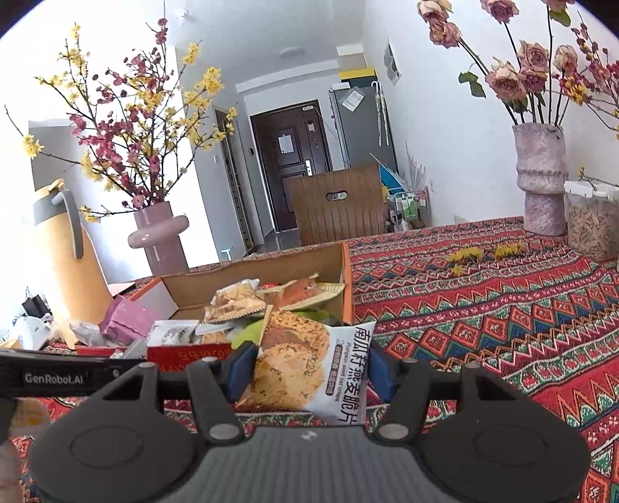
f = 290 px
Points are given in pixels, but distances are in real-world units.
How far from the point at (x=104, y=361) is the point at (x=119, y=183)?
Looks like 51.8 cm.

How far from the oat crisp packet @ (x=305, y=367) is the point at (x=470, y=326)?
Looks like 22.9 cm.

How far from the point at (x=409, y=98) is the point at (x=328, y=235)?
Looks like 135.1 cm.

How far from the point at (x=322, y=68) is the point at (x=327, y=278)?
Looks like 453.0 cm.

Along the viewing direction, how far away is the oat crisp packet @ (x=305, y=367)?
I'd estimate 12.0 cm.

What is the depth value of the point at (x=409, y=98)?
Looks like 168.2 cm.

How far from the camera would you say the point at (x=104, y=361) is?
The camera is 12.1 cm from the point at (x=104, y=361).

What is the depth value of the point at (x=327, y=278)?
Close to 42.4 cm.

